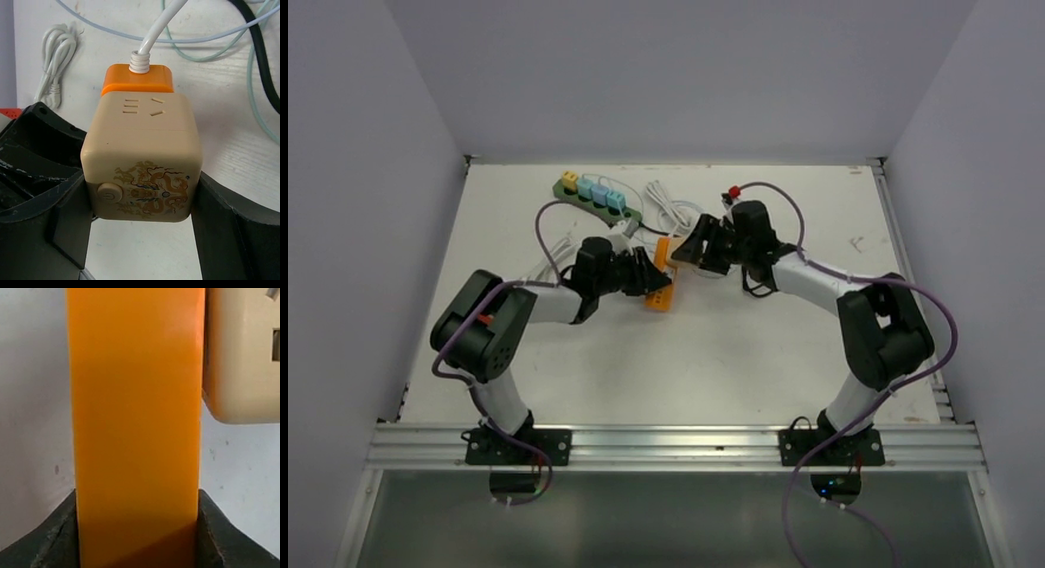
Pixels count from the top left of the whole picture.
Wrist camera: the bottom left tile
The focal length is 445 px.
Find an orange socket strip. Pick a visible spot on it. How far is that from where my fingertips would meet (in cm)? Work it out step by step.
Where the fingertips would meet: pixel (143, 497), depth ≈ 14.8 cm
Orange socket strip: pixel (136, 374), depth ≈ 10.0 cm
Forward = object depth - fingertip depth = 10.0 - 14.8 = -4.8 cm
Right of the fingertips ≈ 0.1 cm
Down from the fingertips ≈ -3.5 cm
Distance = √(forward² + right² + down²) = √((-4.8)² + 0.1² + (-3.5)²) = 5.9 cm
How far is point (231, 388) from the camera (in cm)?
10.5
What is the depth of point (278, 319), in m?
0.101
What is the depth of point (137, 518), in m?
0.111
